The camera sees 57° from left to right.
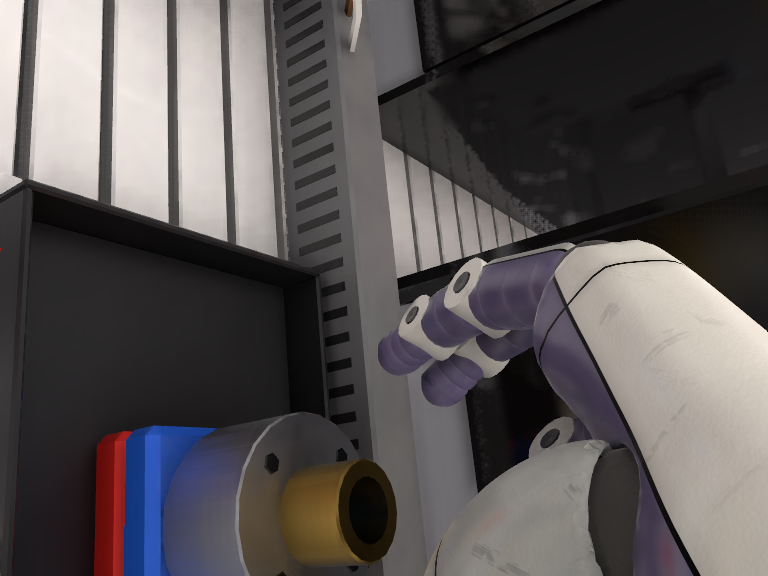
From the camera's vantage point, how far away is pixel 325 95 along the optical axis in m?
0.327

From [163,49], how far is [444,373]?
0.597ft

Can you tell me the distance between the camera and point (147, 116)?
0.274 m

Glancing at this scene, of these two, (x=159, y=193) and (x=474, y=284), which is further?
(x=159, y=193)

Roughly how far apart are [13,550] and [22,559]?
0.89 inches

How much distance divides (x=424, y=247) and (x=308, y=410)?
0.562 feet

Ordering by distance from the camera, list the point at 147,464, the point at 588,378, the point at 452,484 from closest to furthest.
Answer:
the point at 588,378
the point at 147,464
the point at 452,484

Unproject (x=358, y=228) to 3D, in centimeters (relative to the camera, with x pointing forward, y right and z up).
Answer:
(30.3, -1.1, 2.6)

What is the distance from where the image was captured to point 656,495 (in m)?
0.084

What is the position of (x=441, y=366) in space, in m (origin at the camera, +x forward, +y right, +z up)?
(0.216, 0.018, -0.024)

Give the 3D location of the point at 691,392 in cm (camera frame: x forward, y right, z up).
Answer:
(9.1, 4.0, -1.4)

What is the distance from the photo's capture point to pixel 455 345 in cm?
19.7

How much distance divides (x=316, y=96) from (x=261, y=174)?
4.6 centimetres

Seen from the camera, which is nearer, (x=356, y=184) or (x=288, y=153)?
(x=356, y=184)

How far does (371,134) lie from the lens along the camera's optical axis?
0.333 m

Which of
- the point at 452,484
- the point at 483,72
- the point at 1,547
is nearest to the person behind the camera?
the point at 1,547

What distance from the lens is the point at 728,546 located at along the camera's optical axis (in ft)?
0.241

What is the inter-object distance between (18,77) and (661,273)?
8.38 inches

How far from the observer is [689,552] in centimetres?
7.6

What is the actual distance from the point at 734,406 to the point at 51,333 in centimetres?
19.5

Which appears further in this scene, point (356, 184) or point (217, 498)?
point (356, 184)

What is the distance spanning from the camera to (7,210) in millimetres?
204

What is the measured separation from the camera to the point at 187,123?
0.291 meters
